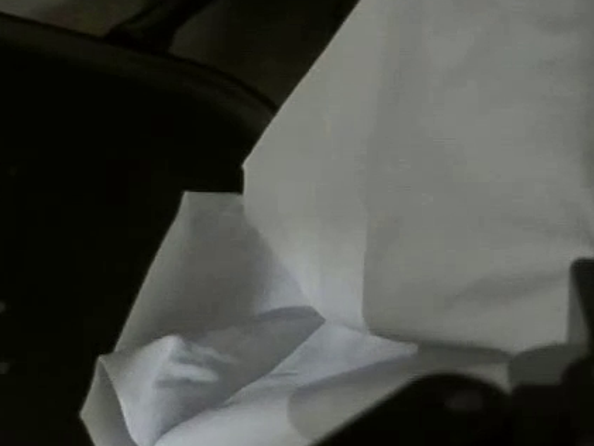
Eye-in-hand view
i need the depth for the spot at [589, 0]
Measure in meters. Round it.
0.18 m
Tell me the distance between the camera and the spot at [110, 445]. Measure in meters. Round it.
0.54 m
depth check: the spot at [316, 35] beyond the spot at [50, 316]?
yes
